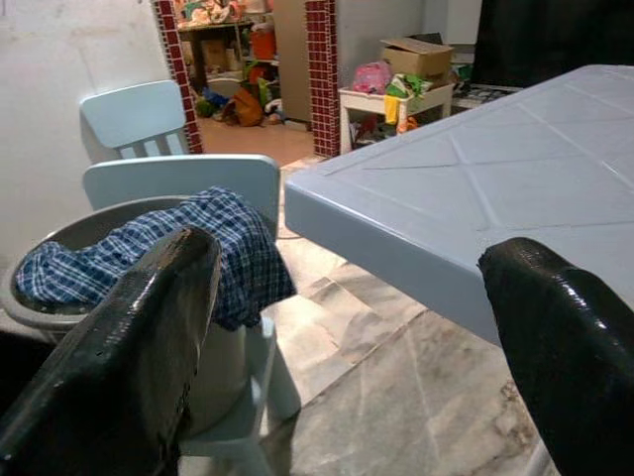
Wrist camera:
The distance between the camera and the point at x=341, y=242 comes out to 270mm.
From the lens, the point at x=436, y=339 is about 1118mm away.
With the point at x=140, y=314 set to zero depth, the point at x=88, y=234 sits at 571mm.
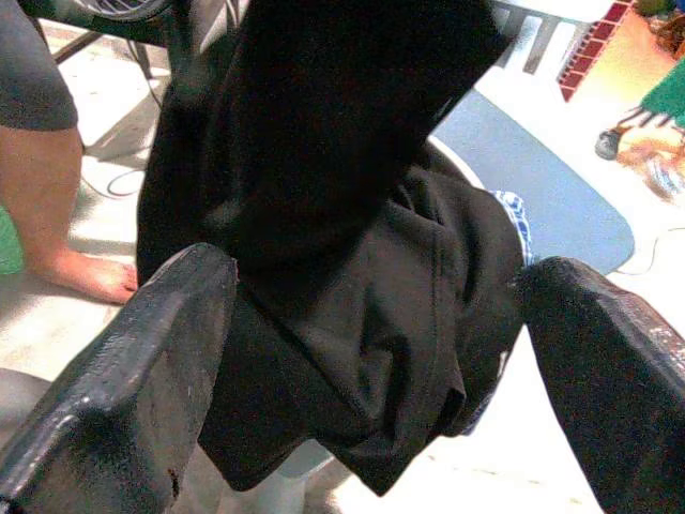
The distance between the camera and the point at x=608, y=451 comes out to 71mm.
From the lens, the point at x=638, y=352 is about 65mm away.
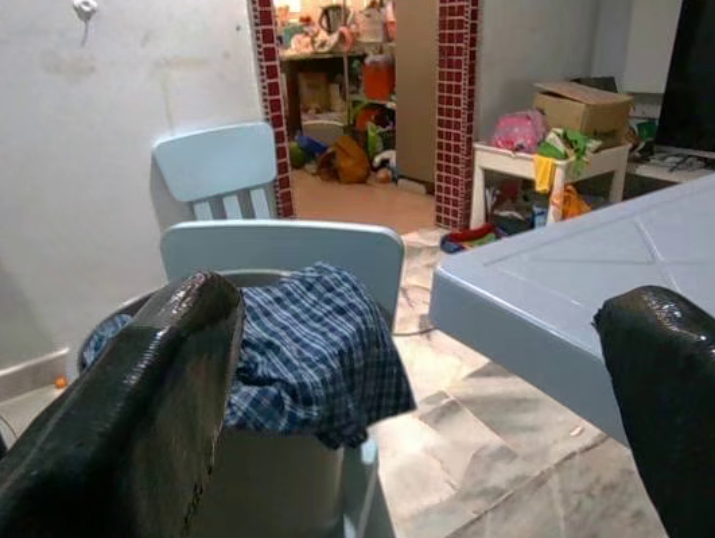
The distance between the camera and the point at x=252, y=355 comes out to 522mm.
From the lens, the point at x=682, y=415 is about 76mm away.
